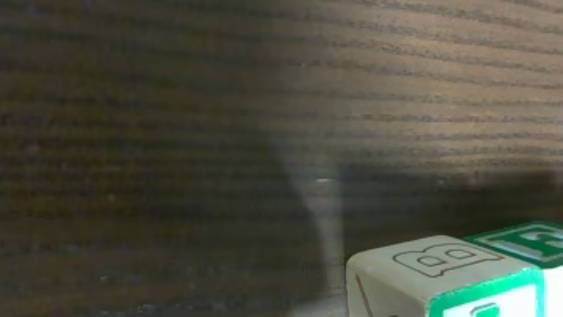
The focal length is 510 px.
**Find the distance between the spot at pixel x=441, y=8 and the camera.
A. 22.2 cm
B. 6.2 cm
C. 3.3 cm
D. 11.8 cm**
D.

**Is distance camera to the spot at pixel x=114, y=163 smaller than 7.7 cm?
A. Yes
B. No**
B.

**How far away does the spot at pixel x=463, y=201 sit from the point where this was shot?
A. 107.9 cm
B. 12.4 cm
C. 52.5 cm
D. 25.5 cm**
B.

**Is the spot at pixel x=203, y=66 further away from the camera than the spot at pixel x=562, y=96?
A. No
B. Yes**
A.

**How far does the camera sit from the spot at pixel x=382, y=74?
A. 11.4 cm
B. 5.7 cm**
A.

